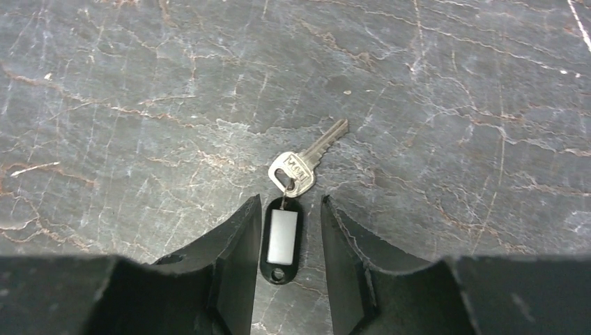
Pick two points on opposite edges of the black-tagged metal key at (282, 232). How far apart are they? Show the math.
Real span ~ 4.8 cm
Opposite edges: (276, 284), (287, 197)
Span in the image = sqrt((287 - 276)**2 + (284 - 197)**2) = 88 px
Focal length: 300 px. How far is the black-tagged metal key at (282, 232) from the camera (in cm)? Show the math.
Distance from the camera = focal length * real span / span in the image = 300 * 4.8 / 88 = 16.4 cm
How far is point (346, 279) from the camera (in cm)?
7.6
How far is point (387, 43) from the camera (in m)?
0.170
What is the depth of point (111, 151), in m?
0.183
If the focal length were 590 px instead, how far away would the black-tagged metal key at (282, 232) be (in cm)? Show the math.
Distance from the camera = focal length * real span / span in the image = 590 * 4.8 / 88 = 32.2 cm
